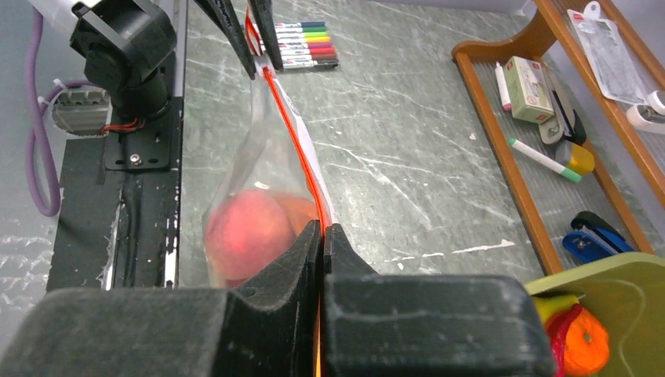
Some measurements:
Camera-to-spot at x=300, y=22 range, in centimeters? A rough figure will do.

59 centimetres

Hey, which is nearer the camera, the spot at x=351, y=102 or the spot at x=166, y=223?

the spot at x=166, y=223

I need to know which is nearer the camera, the spot at x=273, y=67 or the spot at x=584, y=360.

the spot at x=273, y=67

Now find how far the spot at x=300, y=22 is from the spot at x=524, y=234. I need it in centimeters. A rough figure will do.

49 centimetres

Say how far the spot at x=166, y=223 is from the spot at x=273, y=67. I need it in centimeters. A rough figure will do.

27 centimetres

Is the spot at x=524, y=234 less than 20 centimetres away from where the picture was taken?

no

What distance is the spot at x=350, y=187 from the camera at, in centimeters? A rough figure will do.

46 centimetres

